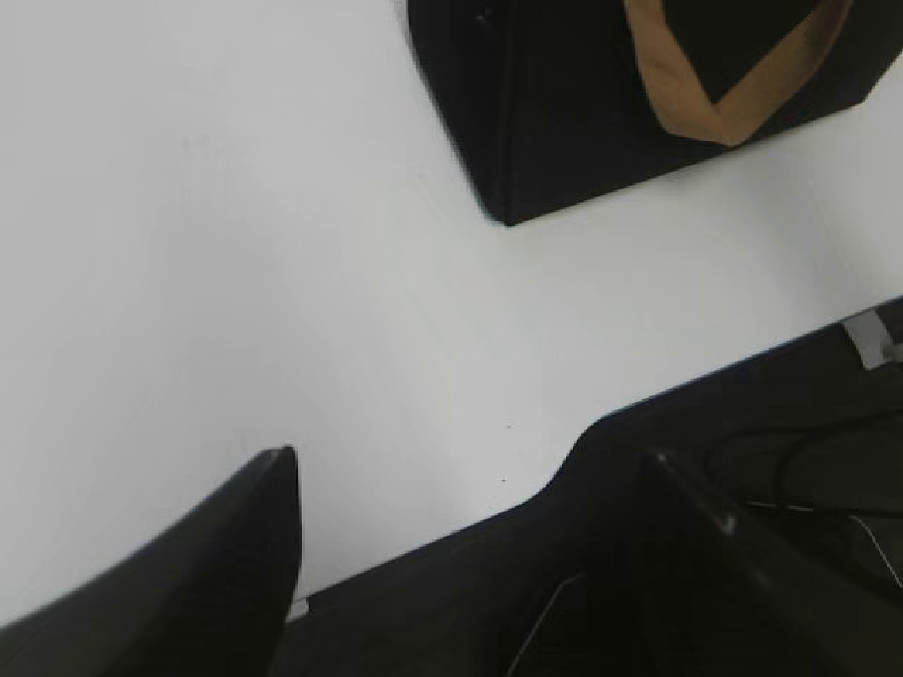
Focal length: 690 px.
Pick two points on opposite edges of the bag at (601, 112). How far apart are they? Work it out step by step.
Real size: about 24.5 cm
Opposite edges: (439, 112), (834, 112)
Size in pixels = 834 - 439 = 395 px
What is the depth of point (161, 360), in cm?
38.8
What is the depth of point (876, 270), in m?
0.409
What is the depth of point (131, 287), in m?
0.404
